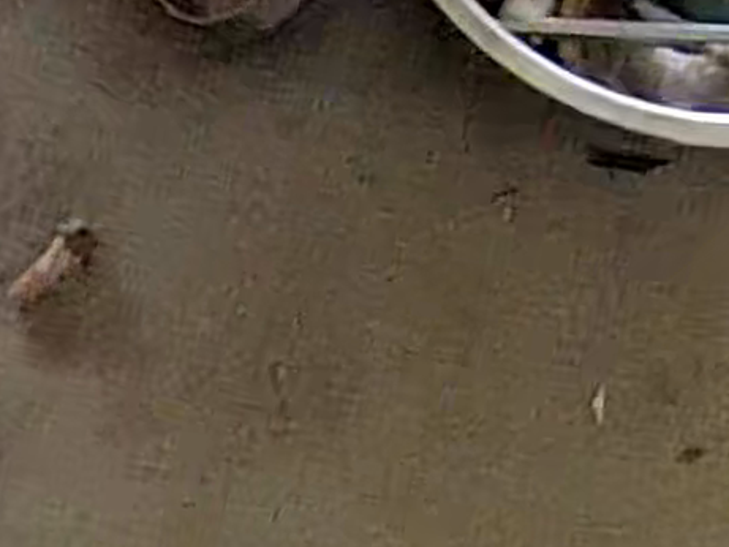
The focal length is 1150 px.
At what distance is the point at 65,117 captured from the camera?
1.766ft

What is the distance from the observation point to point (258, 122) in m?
0.543

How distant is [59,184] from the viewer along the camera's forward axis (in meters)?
0.526

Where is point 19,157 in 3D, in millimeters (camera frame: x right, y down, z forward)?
(-159, -53, 530)

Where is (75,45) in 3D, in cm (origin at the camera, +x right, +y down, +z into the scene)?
(-13.8, -10.9, 54.8)

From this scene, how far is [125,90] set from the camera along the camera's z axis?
546mm

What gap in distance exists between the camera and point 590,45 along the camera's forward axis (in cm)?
48.8

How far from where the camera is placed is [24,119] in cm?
53.7

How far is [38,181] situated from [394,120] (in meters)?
0.168

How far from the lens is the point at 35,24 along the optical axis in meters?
0.549

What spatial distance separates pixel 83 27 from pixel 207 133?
80mm

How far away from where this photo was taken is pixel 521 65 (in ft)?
1.449

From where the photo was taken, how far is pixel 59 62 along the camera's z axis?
0.546m

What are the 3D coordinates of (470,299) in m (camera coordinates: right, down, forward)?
(0.049, 0.012, 0.536)

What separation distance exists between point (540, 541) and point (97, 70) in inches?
11.89
